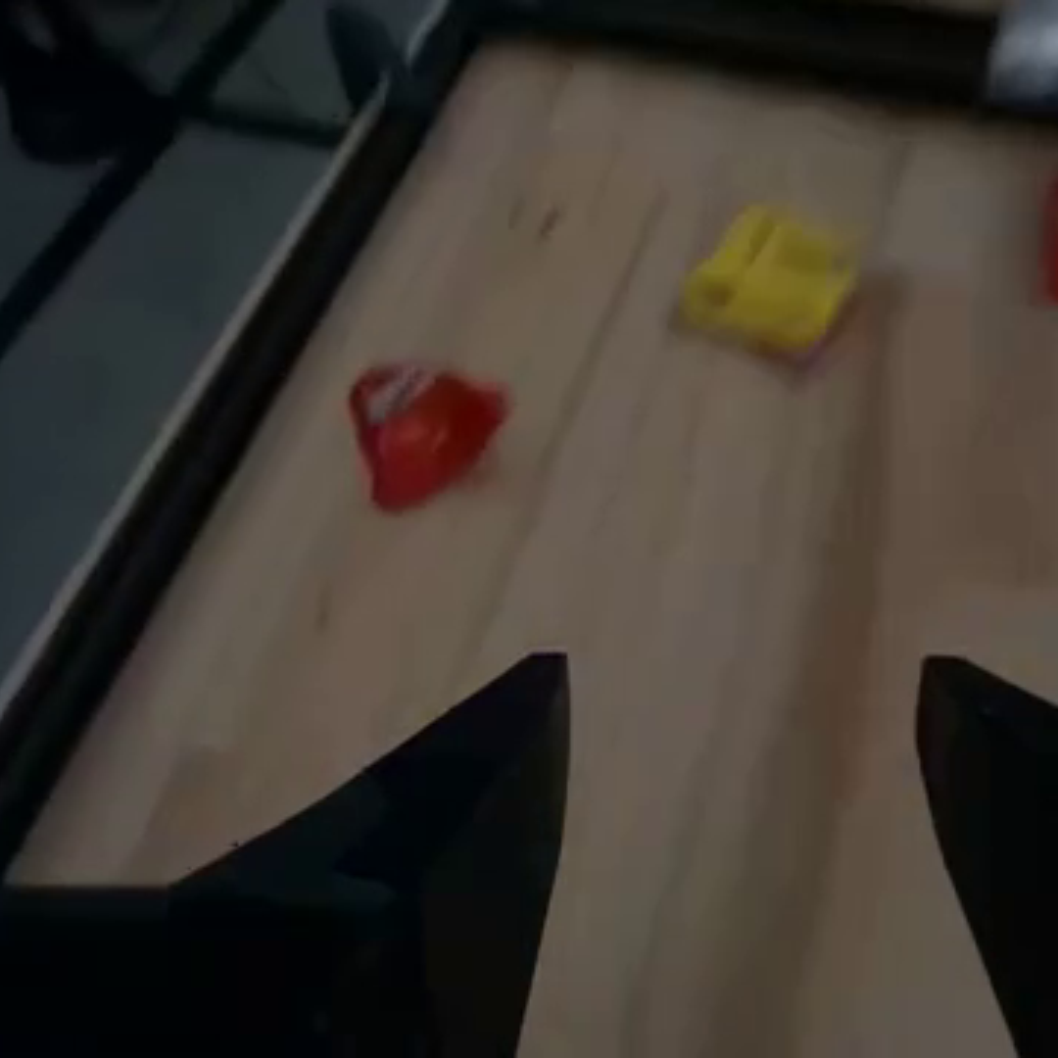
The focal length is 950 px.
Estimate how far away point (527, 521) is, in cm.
39.2
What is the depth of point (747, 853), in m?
0.331
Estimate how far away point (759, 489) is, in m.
0.399
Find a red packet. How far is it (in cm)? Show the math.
Pixel: (421, 427)
Opposite edges: (357, 445), (504, 415)
Size in pixels = √((504 - 357)² + (445 - 415)²) = 150 px
Actual size ≈ 6.3 cm
Depth = focal length · actual size / size in pixels = 950 · 6.3 / 150 = 39.9 cm
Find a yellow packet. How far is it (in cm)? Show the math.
Pixel: (771, 280)
Opposite edges: (708, 252), (837, 317)
Size in pixels = √((837 - 708)² + (317 - 252)²) = 144 px
Actual size ≈ 6.9 cm
Depth = focal length · actual size / size in pixels = 950 · 6.9 / 144 = 45.5 cm
